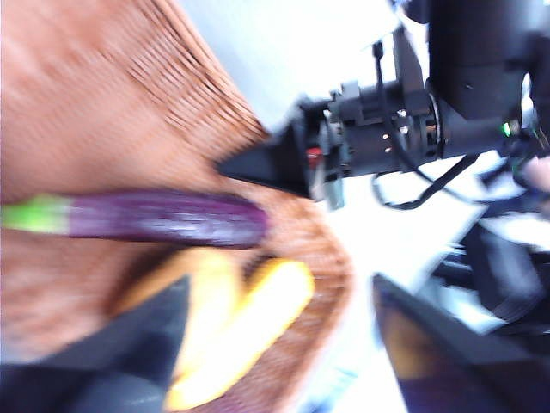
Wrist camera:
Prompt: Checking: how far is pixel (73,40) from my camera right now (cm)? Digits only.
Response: 24.9

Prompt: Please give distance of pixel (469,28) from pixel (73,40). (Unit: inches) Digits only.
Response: 9.5

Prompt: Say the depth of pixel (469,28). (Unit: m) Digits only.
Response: 0.226

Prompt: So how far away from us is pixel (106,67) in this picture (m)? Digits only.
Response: 0.264

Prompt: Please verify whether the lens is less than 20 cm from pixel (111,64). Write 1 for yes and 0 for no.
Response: 0

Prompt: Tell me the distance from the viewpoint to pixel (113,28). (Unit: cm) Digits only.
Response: 24.6

